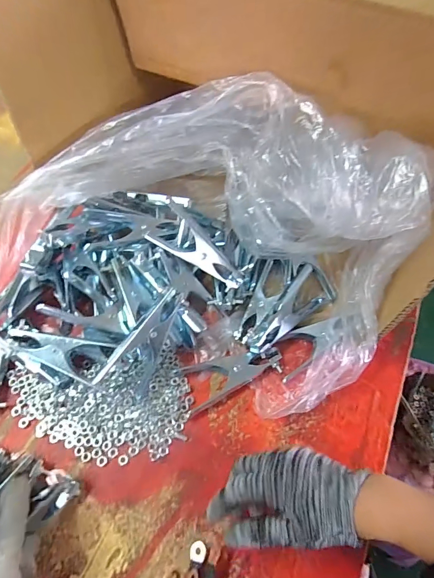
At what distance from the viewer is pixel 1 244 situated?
472mm

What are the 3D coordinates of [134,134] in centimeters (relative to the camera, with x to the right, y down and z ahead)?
(-10.3, -19.5, 45.4)

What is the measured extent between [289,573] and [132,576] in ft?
0.499

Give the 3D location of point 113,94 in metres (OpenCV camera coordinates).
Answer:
(-0.151, -0.283, 0.527)

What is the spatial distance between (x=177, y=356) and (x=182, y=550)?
0.203 m

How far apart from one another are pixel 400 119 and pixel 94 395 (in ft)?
1.580

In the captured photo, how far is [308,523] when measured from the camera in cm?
28.6

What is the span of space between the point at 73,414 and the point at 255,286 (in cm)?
27.8

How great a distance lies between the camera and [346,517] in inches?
11.09

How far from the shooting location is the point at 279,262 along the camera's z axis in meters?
0.531

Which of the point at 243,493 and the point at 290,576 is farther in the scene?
the point at 290,576

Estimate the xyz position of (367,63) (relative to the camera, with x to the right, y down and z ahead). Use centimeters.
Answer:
(15.7, -23.6, 37.9)

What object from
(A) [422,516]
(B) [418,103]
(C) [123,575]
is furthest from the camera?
(B) [418,103]

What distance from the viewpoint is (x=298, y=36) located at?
39.1 cm

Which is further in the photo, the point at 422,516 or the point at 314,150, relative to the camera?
the point at 314,150

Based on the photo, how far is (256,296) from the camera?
49.0 centimetres

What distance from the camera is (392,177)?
35.1 centimetres

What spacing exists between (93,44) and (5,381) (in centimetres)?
43.7

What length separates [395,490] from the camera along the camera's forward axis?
0.298m

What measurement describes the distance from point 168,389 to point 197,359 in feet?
0.177

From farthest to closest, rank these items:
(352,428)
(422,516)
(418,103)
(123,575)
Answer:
(352,428) → (418,103) → (123,575) → (422,516)

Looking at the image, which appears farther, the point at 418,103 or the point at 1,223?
the point at 1,223

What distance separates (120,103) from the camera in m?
0.544
